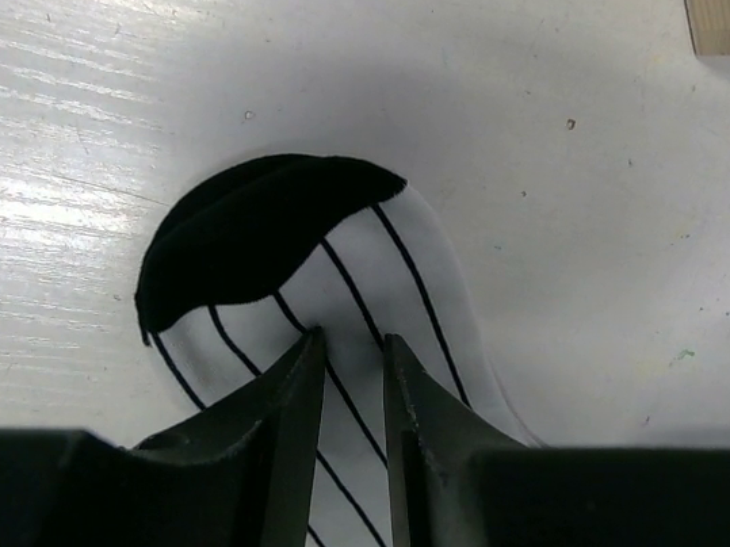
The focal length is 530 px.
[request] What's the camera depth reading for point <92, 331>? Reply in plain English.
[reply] It's roughly 13.9 cm from the lens.
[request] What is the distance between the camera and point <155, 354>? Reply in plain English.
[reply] I'd say 14.5 cm.
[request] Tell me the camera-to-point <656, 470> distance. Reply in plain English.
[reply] Around 3.2 cm.
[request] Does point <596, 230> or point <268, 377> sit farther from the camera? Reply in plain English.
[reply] Point <596, 230> is more distant.
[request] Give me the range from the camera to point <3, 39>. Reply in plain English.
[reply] Looks like 11.2 cm.
